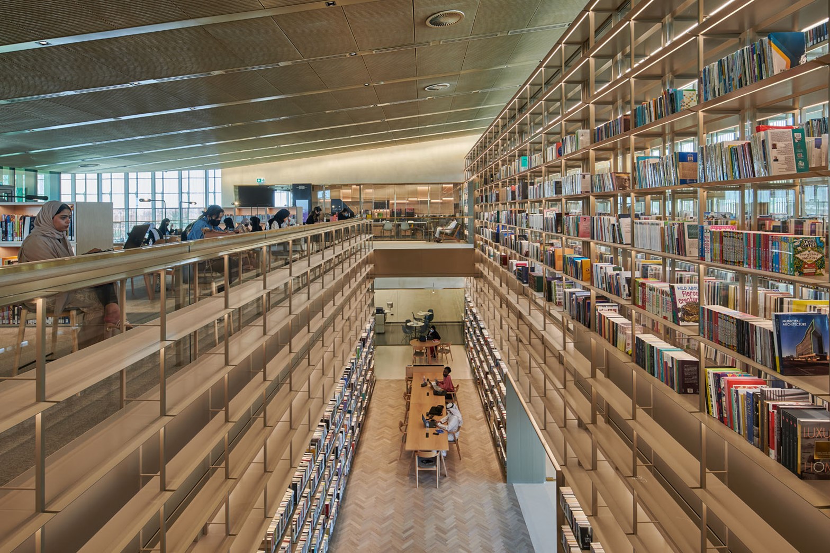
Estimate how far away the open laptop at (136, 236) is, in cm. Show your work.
Edge pixels: (123, 248), (149, 224)
Actual span ≈ 32.0 cm
Apparent span = √((149 − 123)² + (248 − 224)²) = 35 px
Focal length ≈ 520 px
Depth = focal length × actual span ÷ apparent span = 520 × 32.0 ÷ 35 = 475.4 cm
